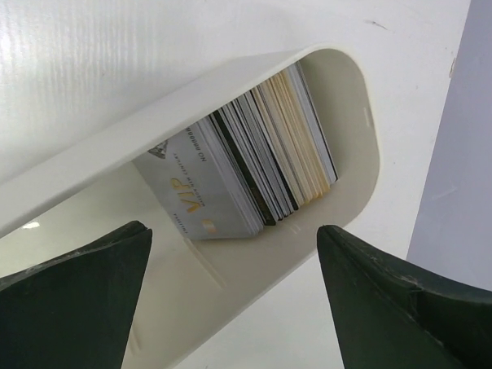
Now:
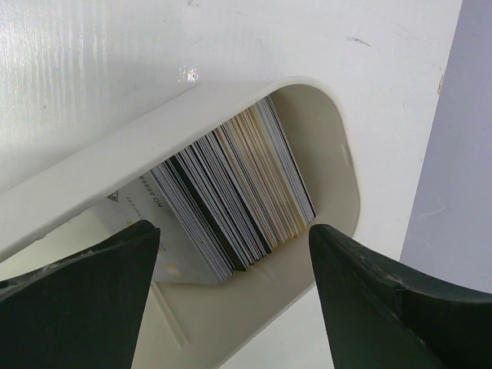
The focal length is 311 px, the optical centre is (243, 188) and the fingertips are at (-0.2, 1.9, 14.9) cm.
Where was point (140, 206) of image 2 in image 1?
[185, 162]
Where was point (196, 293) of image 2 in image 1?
[230, 247]
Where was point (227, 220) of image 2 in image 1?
[261, 176]
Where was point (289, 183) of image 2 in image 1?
[314, 143]
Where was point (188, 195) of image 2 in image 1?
[228, 150]
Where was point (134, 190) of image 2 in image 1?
[181, 145]
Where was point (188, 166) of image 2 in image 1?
[229, 122]
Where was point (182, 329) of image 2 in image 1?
[218, 277]
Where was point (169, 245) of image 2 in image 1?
[207, 200]
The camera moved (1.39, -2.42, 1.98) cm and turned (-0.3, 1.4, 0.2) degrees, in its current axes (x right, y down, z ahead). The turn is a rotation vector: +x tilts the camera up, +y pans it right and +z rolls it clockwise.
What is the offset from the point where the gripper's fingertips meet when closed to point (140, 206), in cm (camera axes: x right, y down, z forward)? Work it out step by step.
In image 1: (185, 162)
Lens distortion: small
Corrected for the turn = (185, 162) rotated by (0.3, -1.4, -0.2) degrees = (177, 160)
Shift in y = 160 - 206 = -46 px
Pixels from centre = 160 - 188 = -28 px
Depth = (focal length * move down - pixels from centre * move ahead) / shift = (311 * (-2.42) - (-28) * 1.98) / (-46) = (-752.62 - (-55.44)) / (-46) = -697.18 / (-46) = 15.2 cm
Right of the camera = (x - centre x) * depth / focal length = (140 - 243) * 15.2 / 311 = -5.0 cm
Down from the camera = (y - centre y) * depth / focal length = (206 - 188) * 15.2 / 311 = 0.9 cm
From the fingertips = (right, down, depth) - fingertips = (-5.0, 0.9, 15.2) - (-0.2, 1.9, 14.9) = (-4.8, -1.0, 0.3) cm
Between the fingers? maybe
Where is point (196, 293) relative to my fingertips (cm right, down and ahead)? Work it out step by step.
In image 1: (230, 247)
Lens distortion: small
Corrected for the turn = (230, 247) rotated by (0.3, -1.4, -0.2) degrees = (223, 245)
Shift in y = 245 - 293 = -48 px
Pixels from centre = 245 - 188 = 57 px
Depth = (focal length * move down - pixels from centre * move ahead) / shift = (311 * (-2.42) - 57 * 1.98) / (-48) = (-752.62 - 112.86) / (-48) = -865.48 / (-48) = 18.0 cm
Right of the camera = (x - centre x) * depth / focal length = (196 - 243) * 18.0 / 311 = -2.7 cm
Down from the camera = (y - centre y) * depth / focal length = (293 - 188) * 18.0 / 311 = 6.1 cm
From the fingertips = (right, down, depth) - fingertips = (-2.7, 6.1, 18.0) - (-0.2, 1.9, 14.9) = (-2.5, 4.2, 3.1) cm
Between the fingers? no
